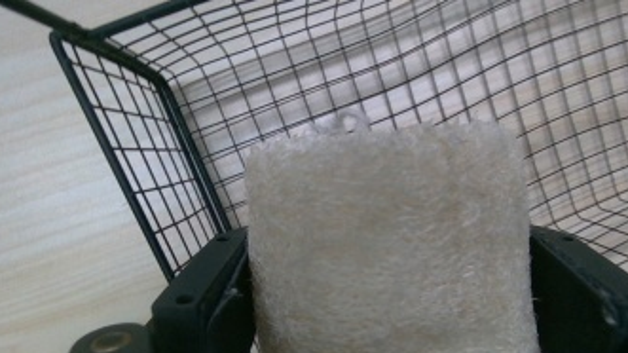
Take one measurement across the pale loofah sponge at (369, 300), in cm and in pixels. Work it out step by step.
True size ≈ 5.3 cm
Edge pixels: (256, 312), (528, 285)
Size in pixels = sqrt((528 - 256)^2 + (312 - 285)^2) = 273 px
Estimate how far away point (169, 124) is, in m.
0.191
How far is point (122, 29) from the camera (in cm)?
11.2
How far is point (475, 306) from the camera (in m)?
0.073
